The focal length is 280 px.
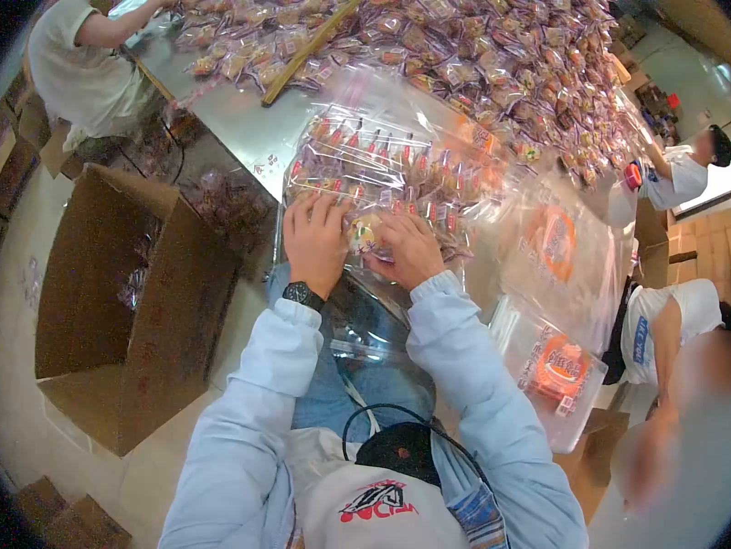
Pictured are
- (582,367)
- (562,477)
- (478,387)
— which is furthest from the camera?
(582,367)

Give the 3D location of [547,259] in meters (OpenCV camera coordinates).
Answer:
(0.430, -0.034, 0.563)

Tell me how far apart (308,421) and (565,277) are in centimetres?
65.9

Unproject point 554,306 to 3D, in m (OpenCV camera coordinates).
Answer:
(0.442, 0.076, 0.551)

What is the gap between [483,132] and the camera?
510 mm

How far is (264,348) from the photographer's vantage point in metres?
0.325

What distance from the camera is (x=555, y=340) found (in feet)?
1.596

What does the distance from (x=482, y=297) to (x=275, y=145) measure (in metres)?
0.492

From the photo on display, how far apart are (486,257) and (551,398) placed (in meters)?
0.358

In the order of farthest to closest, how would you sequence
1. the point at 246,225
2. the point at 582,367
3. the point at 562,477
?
the point at 246,225 > the point at 582,367 > the point at 562,477

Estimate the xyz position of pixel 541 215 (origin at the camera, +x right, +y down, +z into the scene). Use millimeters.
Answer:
(423, -143, 572)

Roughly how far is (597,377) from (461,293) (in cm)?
52.0

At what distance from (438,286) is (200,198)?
3.210 ft

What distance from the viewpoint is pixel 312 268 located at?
37.9 cm

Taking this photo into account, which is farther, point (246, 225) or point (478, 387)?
point (246, 225)

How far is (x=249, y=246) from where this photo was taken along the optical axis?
3.365 ft

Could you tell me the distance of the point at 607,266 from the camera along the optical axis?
610 millimetres

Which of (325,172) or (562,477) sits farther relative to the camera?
(325,172)

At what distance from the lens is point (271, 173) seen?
1.491ft

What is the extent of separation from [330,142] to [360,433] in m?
0.494

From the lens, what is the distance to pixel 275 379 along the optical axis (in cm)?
31.0

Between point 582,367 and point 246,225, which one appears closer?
point 582,367

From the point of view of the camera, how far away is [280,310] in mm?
354
